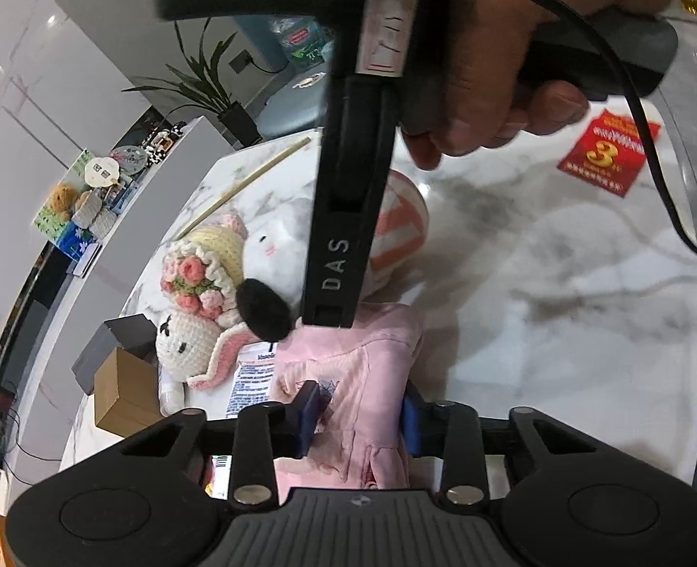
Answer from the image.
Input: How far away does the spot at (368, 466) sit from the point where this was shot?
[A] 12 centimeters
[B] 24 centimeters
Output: [A] 12 centimeters
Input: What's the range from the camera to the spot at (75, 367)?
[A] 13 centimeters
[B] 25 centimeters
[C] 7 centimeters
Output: [B] 25 centimeters
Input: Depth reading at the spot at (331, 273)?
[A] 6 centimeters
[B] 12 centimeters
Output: [B] 12 centimeters
